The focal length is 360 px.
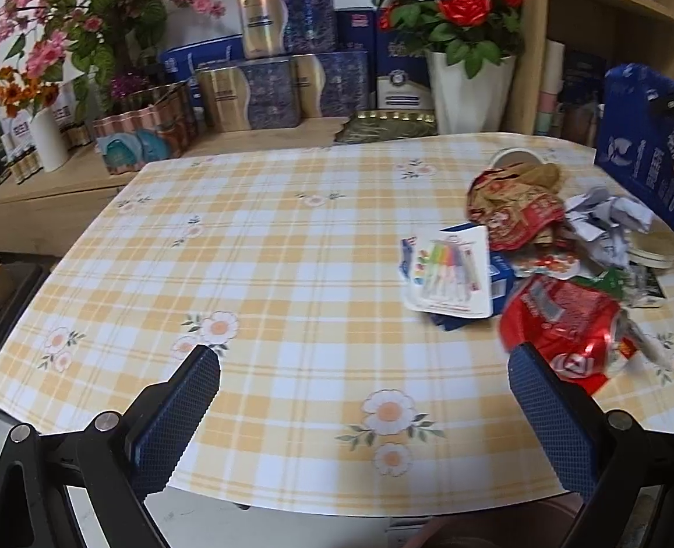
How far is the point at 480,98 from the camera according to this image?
559 millimetres

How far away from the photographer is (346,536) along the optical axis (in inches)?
21.94

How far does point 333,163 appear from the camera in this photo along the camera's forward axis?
1.818ft

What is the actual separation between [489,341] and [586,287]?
103mm

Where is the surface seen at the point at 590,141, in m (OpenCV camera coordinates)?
(0.565, -0.285, 0.613)

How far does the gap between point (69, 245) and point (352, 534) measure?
1.067 meters

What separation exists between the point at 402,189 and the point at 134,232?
1.282 feet

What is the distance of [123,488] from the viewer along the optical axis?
0.169 ft

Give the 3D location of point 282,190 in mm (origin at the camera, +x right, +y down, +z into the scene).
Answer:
(-80, -120, 506)

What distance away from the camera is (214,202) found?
49.8cm

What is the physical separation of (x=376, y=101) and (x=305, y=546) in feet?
3.312

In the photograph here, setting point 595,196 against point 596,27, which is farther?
point 596,27

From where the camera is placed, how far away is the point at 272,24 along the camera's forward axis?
64.4 centimetres

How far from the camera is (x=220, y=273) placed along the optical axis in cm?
38.4

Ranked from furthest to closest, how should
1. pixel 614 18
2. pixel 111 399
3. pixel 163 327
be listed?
pixel 614 18 > pixel 163 327 > pixel 111 399

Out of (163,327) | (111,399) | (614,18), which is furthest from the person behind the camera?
(614,18)

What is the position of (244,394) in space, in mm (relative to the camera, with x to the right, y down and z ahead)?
(-75, 98, 273)

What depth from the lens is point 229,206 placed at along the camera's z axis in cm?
48.6

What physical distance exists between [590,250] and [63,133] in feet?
4.538

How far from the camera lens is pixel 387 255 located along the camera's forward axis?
38.5cm

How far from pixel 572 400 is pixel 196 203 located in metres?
0.525

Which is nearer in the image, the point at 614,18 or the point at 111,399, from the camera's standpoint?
the point at 111,399

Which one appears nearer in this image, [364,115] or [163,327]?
[163,327]
